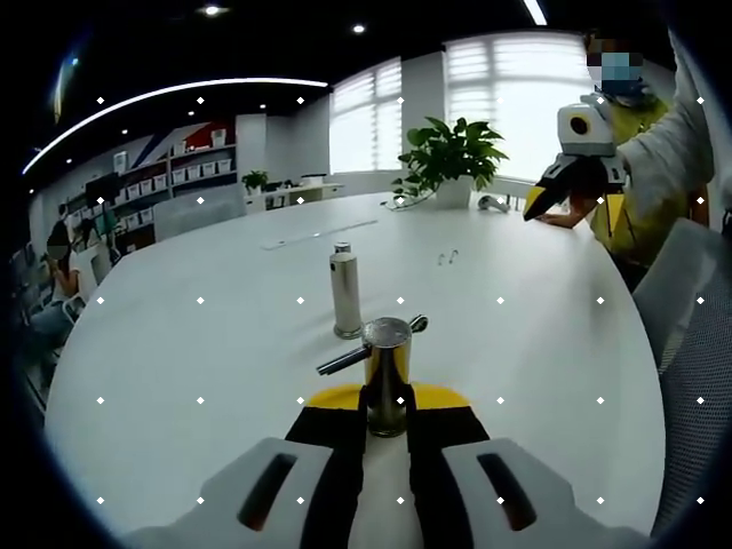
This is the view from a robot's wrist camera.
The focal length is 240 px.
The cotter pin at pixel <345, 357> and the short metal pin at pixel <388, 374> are 0.8 in apart.
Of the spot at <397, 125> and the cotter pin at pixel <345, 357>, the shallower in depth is the cotter pin at pixel <345, 357>.
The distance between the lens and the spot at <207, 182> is 139.4 in.
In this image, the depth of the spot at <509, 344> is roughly 6.7 in.
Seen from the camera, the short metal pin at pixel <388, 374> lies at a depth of 3.6 in.
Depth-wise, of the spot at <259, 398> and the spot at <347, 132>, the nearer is the spot at <259, 398>.
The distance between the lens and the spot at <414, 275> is 11.7 in.
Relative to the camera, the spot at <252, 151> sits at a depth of 157.3 in.
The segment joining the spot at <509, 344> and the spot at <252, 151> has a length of 215.1 in.
